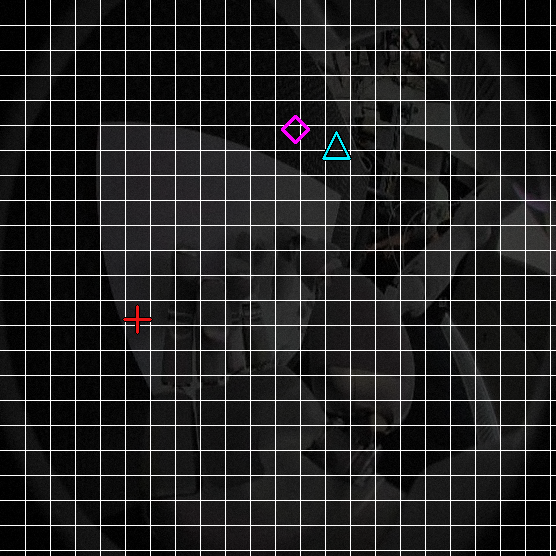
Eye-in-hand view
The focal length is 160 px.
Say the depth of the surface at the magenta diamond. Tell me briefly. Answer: 151 mm, roughly.
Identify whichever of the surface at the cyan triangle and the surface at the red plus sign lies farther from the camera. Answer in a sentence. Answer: The surface at the cyan triangle is the more distant one.
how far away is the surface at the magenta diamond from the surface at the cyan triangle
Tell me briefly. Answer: Around 137 mm, point to point.
